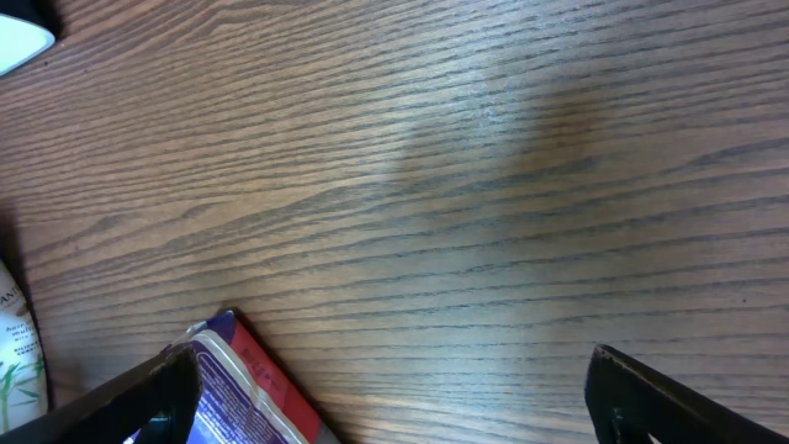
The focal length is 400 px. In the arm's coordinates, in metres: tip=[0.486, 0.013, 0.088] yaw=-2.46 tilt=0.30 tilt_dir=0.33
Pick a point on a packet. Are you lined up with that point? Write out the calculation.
Packet: pixel (22, 380)
Spot straight below the gripper: (450, 236)
Error right in the image ≈ -0.316 m
Error up in the image ≈ -0.151 m
Image right, in the arm's axes = (cos(yaw), sin(yaw)) = (cos(-2.46), sin(-2.46)) = (-0.777, -0.630)
Image up, in the arm's axes = (-sin(yaw), cos(yaw)) = (0.630, -0.777)
Move = error right * image right + error up * image up = -0.316 * (-0.777, -0.630) + (-0.151) * (0.630, -0.777) = (0.150, 0.316) m
Target = tip + move = (0.486, 0.013) + (0.150, 0.316) = (0.636, 0.329) m
Length of the move = sqrt(0.150^2 + 0.316^2) = 0.350 m
Lined up (within 0.02 m)? 0.350 >= 0.02, so no
